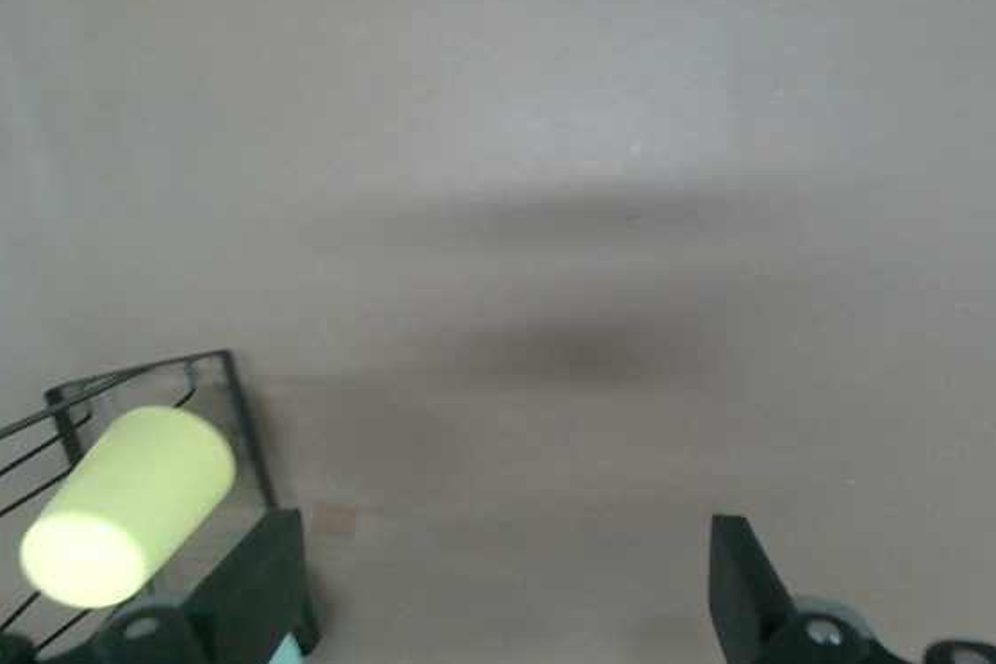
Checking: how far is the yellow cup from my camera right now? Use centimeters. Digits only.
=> 33.1
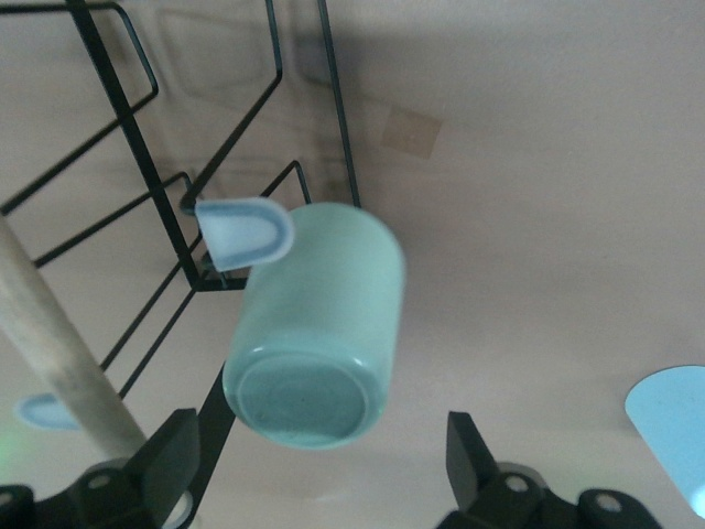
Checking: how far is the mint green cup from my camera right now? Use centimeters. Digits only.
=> 14.5
